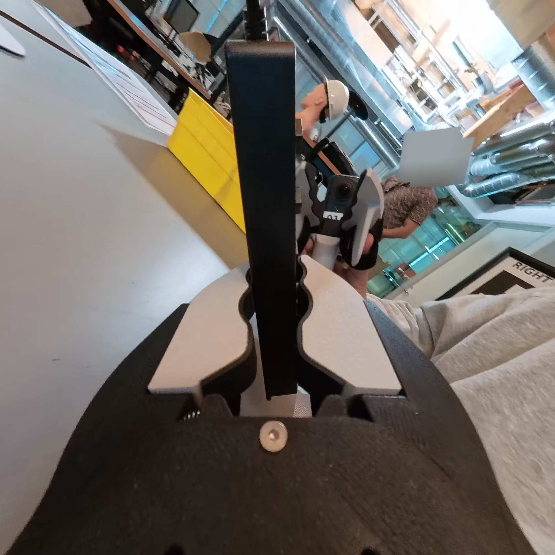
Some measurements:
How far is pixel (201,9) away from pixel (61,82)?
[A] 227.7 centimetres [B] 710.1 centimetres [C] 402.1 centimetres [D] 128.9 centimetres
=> [B] 710.1 centimetres
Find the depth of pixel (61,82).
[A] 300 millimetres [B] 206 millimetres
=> [A] 300 millimetres
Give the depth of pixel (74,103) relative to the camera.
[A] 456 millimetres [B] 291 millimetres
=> [B] 291 millimetres
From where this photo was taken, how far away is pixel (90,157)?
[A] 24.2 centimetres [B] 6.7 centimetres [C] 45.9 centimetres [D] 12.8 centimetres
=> [A] 24.2 centimetres
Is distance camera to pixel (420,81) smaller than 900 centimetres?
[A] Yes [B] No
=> [A] Yes
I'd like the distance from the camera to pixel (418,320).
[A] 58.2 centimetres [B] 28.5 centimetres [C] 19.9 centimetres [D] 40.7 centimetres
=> [D] 40.7 centimetres
